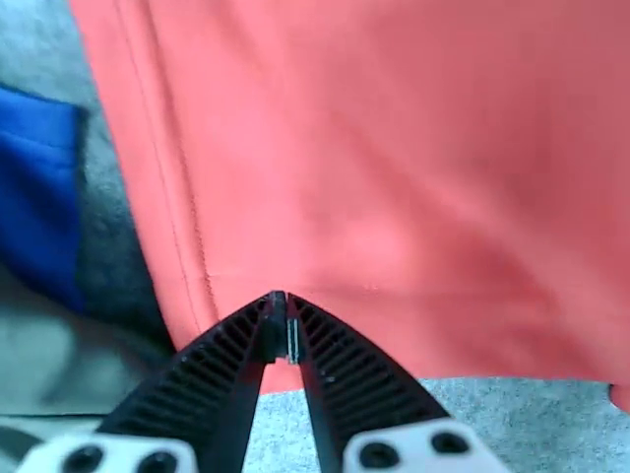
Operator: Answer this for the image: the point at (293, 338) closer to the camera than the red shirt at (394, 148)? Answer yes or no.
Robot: Yes
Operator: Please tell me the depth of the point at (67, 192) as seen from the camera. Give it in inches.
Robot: 5.3 inches
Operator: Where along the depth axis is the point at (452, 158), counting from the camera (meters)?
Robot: 0.148 meters
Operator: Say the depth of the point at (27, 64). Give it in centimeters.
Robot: 12.1 centimeters
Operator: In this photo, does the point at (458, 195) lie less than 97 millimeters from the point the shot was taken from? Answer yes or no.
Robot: No
